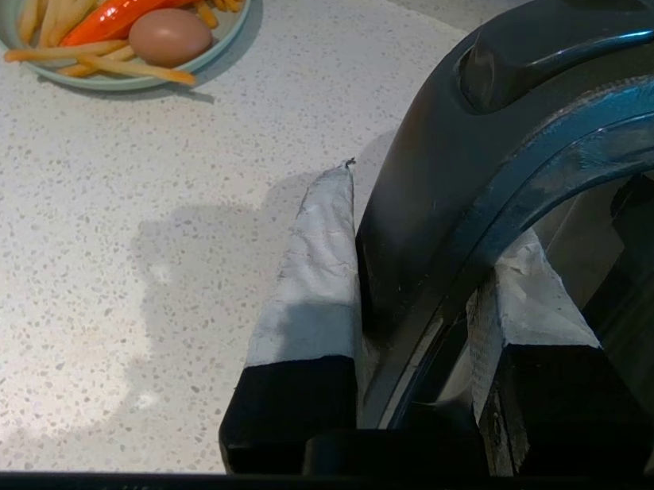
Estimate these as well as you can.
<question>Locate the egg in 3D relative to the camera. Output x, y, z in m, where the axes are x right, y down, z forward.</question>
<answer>(-0.141, -0.132, 0.380)</answer>
